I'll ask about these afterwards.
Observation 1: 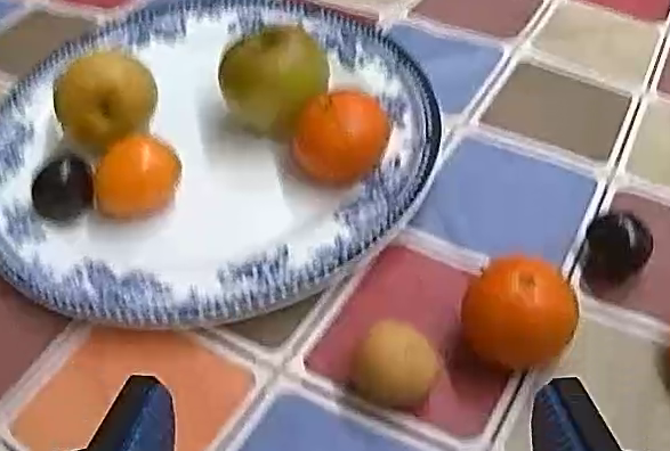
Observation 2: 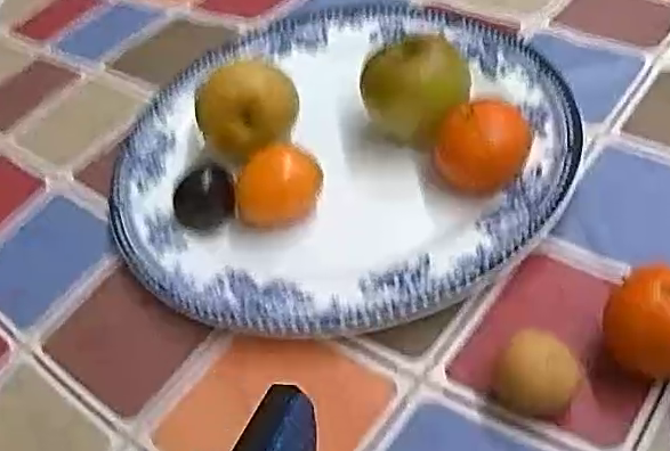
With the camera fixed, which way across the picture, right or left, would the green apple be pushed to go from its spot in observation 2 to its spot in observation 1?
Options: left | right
left
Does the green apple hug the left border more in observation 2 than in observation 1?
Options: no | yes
no
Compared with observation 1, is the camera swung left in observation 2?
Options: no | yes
yes
